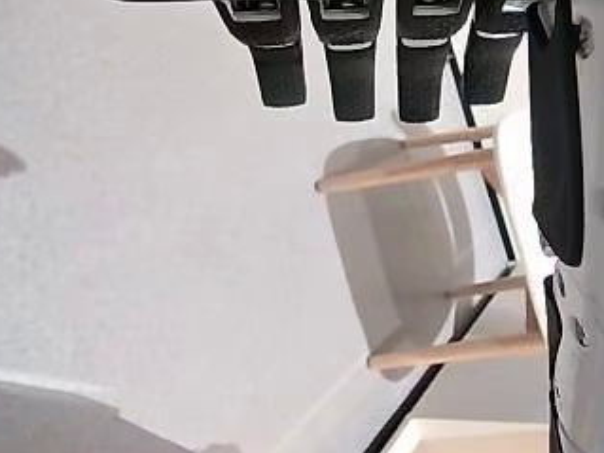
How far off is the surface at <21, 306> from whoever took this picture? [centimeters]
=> 72.3cm
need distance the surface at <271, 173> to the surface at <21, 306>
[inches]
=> 16.6in
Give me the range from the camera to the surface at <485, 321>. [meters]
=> 1.356m
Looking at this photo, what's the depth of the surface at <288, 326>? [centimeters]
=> 100.7cm
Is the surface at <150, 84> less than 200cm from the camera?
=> Yes
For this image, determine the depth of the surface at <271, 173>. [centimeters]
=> 101.6cm
